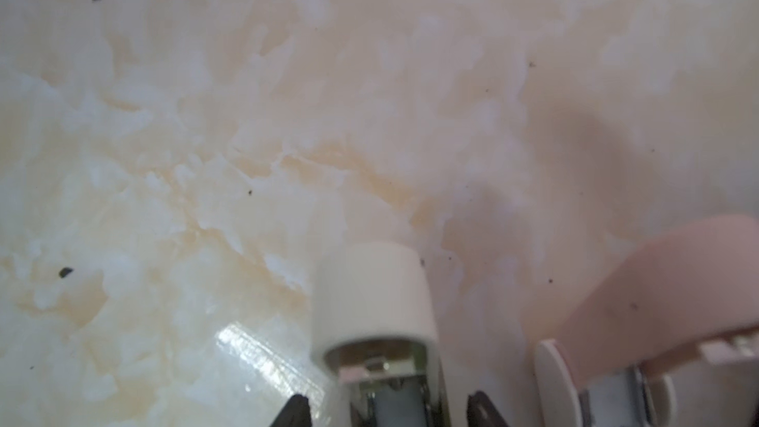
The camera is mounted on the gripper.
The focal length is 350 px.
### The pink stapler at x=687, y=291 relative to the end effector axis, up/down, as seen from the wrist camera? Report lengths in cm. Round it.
5 centimeters up.

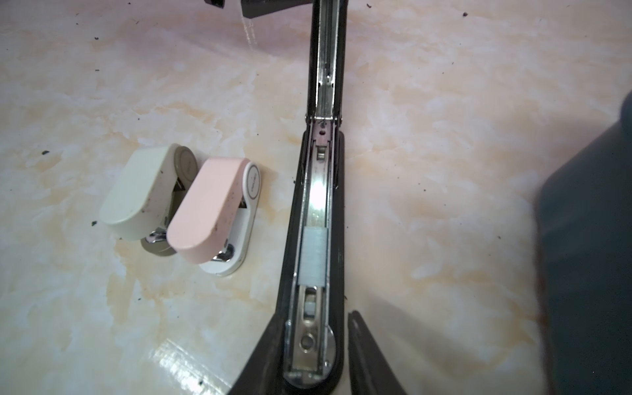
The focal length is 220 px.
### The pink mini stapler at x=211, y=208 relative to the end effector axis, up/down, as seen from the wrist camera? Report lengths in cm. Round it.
3 centimeters up.

